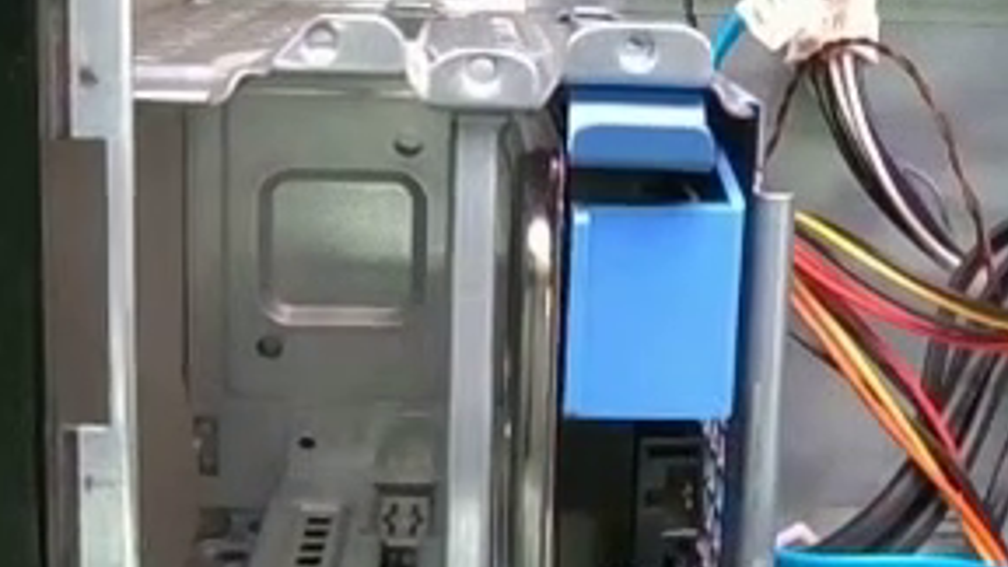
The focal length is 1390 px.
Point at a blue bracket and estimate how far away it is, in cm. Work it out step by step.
Position in the image: (656, 197)
Edge pixels: (650, 416), (658, 91)
Apparent size = √((658 - 650)² + (416 - 91)²) = 325 px
Physical size ≈ 4.0 cm
Distance = focal length × physical size / apparent size = 1390 × 4.0 / 325 = 17.1 cm
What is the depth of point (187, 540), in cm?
29.4
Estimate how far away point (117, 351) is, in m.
0.151
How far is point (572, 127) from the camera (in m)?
0.160
